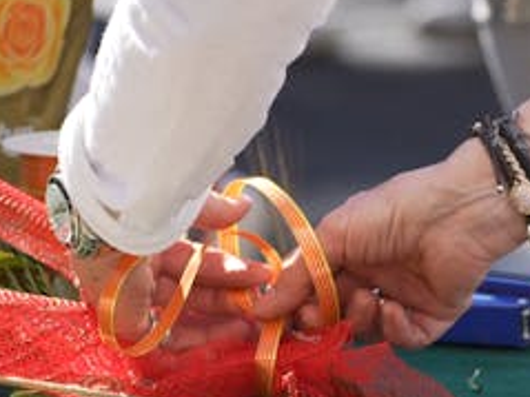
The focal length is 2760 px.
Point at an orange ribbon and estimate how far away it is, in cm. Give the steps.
Pixel: (240, 296)
Edge pixels: (100, 331), (322, 249)
Apparent span = √((322 - 100)² + (331 - 249)²) = 237 px
Real span ≈ 14.5 cm
Depth = focal length · real span / apparent span = 2760 · 14.5 / 237 = 168.9 cm
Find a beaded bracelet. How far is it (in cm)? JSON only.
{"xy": [520, 176], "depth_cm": 161.1}
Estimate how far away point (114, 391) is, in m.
1.66
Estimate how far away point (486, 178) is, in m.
1.64
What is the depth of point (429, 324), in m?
1.76
